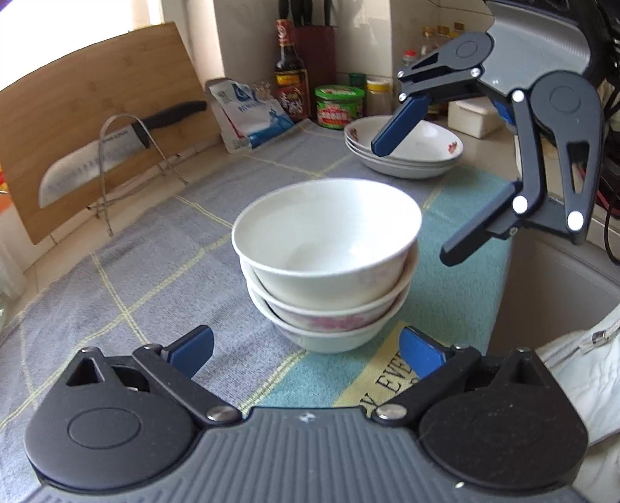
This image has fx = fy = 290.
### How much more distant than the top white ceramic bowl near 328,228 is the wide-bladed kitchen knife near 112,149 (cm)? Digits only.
10.0

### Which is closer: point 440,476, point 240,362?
point 440,476

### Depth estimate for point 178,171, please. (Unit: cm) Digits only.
45.3

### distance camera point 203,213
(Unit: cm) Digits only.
33.8

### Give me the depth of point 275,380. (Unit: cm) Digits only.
18.1

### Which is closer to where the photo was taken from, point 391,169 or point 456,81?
point 456,81

